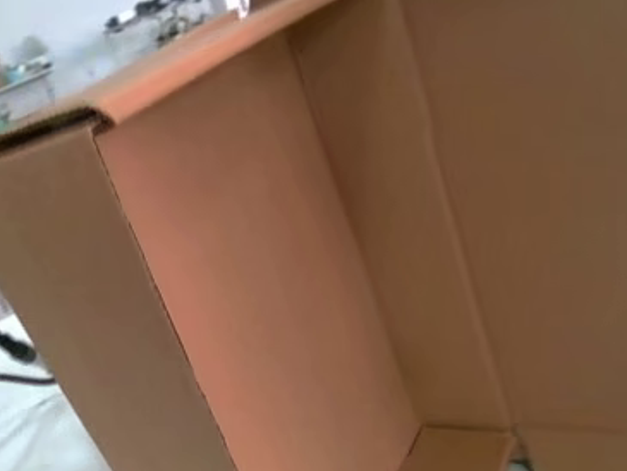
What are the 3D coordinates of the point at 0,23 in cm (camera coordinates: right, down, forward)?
(-195.8, -133.6, 413.0)

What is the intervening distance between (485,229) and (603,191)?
0.150 feet

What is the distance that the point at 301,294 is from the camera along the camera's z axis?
27.2 centimetres

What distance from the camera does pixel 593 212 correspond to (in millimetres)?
256

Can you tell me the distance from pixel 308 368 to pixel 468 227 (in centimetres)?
8.6

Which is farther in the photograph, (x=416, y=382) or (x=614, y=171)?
(x=416, y=382)

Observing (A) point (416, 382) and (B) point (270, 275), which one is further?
(A) point (416, 382)

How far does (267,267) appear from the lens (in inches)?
10.00

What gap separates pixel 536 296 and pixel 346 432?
0.096 meters

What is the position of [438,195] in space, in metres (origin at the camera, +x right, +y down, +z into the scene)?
(0.050, -0.016, 0.285)

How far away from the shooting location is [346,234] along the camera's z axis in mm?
309

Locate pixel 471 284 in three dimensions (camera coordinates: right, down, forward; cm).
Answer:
(6.6, 2.1, 29.5)

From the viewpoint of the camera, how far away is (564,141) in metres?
0.251

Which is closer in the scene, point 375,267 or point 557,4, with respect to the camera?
point 557,4

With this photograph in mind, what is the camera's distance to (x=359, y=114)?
0.286 metres

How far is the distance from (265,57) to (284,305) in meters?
0.097

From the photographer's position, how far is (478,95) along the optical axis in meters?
0.259

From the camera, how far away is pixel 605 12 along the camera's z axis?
0.229m

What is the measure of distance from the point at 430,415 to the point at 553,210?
5.11 inches

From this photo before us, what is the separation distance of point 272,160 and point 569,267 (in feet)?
0.393

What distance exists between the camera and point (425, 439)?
33.7 cm
